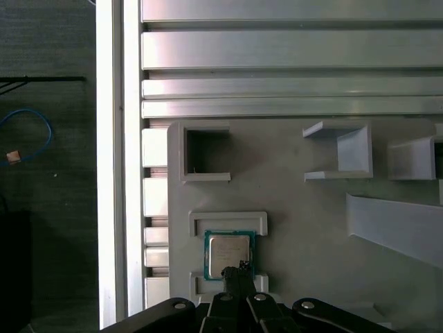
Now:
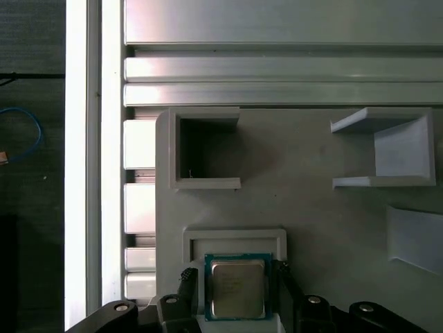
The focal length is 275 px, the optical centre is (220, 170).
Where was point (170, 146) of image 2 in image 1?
[180, 150]
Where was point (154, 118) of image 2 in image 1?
[165, 127]
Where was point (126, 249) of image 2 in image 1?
[145, 228]
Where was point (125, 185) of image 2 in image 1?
[144, 179]
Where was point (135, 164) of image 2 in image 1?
[151, 162]
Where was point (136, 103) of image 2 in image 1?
[152, 115]
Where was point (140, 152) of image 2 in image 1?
[155, 153]
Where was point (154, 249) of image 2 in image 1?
[166, 228]
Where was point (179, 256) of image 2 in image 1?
[186, 233]
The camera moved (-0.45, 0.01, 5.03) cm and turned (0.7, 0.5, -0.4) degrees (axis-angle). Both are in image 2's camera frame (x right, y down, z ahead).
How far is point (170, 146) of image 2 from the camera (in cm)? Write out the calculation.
Match in image 1: (180, 150)
Lens distortion: small
Without the rotation = (180, 150) rotated by (-0.7, -0.5, 0.4) degrees = (178, 153)
Parallax in x = 178 - 170 = 8 px, too small to triangulate
Depth ≈ 12.9 cm
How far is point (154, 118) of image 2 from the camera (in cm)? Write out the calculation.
Match in image 1: (165, 127)
Lens distortion: small
Without the rotation = (165, 127) rotated by (-0.7, -0.5, 0.4) degrees = (163, 130)
Parallax in y = 130 - 118 = 12 px
Pixels from centre = 130 - 170 = -40 px
Depth = (focal length × move down - pixels from centre × move ahead) / parallax = (275 × 0.01 - (-40) × 5.03) / 12 = (2.75 - (-201.2)) / 12 = 203.95 / 12 = 17.0 cm
